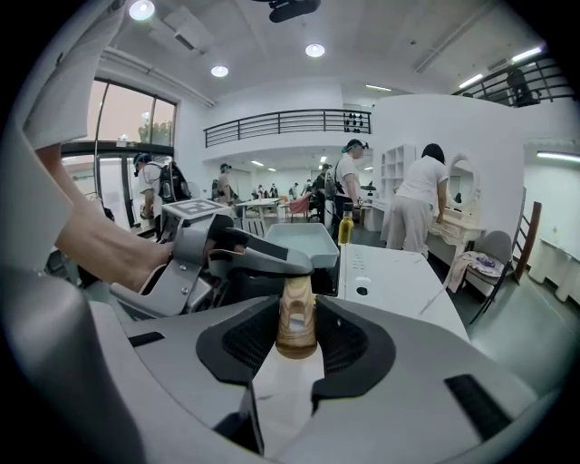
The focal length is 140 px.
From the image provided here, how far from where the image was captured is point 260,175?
249.77 inches

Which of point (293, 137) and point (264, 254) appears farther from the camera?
point (293, 137)

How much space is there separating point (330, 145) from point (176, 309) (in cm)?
485.0

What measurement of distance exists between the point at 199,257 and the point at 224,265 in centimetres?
2.4

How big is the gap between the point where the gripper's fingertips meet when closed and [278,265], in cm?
3.1

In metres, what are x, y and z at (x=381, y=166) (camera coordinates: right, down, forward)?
(2.124, -1.596, 2.871)

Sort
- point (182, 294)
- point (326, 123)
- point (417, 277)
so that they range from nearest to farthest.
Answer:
point (182, 294)
point (417, 277)
point (326, 123)

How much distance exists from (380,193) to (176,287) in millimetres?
3856

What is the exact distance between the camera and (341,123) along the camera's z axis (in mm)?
3735

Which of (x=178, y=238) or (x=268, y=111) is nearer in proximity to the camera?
(x=178, y=238)

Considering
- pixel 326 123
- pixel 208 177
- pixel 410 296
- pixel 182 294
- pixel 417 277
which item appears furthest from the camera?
pixel 208 177

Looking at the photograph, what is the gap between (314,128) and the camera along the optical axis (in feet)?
12.610

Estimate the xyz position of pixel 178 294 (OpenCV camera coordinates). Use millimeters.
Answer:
(-104, 56, 95)

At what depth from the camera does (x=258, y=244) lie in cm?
13.6

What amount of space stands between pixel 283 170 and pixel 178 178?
18.104 feet

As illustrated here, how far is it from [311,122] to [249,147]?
2.213m

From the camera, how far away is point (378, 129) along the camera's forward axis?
2986mm

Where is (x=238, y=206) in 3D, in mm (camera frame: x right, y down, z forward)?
(-1085, -484, 2533)

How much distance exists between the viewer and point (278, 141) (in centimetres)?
399.4

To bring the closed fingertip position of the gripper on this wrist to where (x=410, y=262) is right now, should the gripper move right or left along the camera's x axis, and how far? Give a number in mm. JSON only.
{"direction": "right", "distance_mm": 457}

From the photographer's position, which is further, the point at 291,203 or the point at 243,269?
the point at 291,203

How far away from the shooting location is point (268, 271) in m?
0.127

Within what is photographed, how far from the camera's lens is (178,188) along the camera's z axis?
1.265 m

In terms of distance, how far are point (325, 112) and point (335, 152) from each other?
56.00 inches

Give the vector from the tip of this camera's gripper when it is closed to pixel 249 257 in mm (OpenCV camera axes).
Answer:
(-36, -28, 18)

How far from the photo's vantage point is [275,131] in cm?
399.1

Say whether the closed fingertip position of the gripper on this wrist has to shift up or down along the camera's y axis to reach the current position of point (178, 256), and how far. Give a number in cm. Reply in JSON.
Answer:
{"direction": "up", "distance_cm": 2.8}
